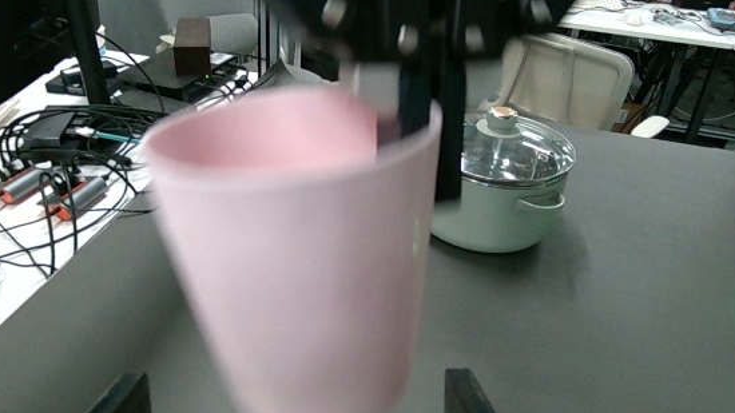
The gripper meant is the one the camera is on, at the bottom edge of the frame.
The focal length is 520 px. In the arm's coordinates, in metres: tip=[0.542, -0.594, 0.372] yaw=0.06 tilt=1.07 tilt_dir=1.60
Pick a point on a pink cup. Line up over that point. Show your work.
Pink cup: pixel (301, 255)
Spot straight below the gripper: below the image
Offset right in the image: about -0.001 m
Offset up in the image: about 0.037 m
Image right, in the arm's axes = (cos(yaw), sin(yaw)) = (cos(0.06), sin(0.06)) = (0.998, 0.060)
Image up, in the arm's axes = (-sin(yaw), cos(yaw)) = (-0.060, 0.998)
Move = offset right * image right + offset up * image up = -0.001 * (0.998, 0.060) + 0.037 * (-0.060, 0.998) = (-0.003, 0.037) m
Target = tip + move = (0.542, -0.594) + (-0.003, 0.037) = (0.539, -0.557) m
Length of the move = sqrt((-0.003)^2 + 0.037^2) = 0.037 m
Already lined up (within 0.02 m)? 0.037 >= 0.02, so no
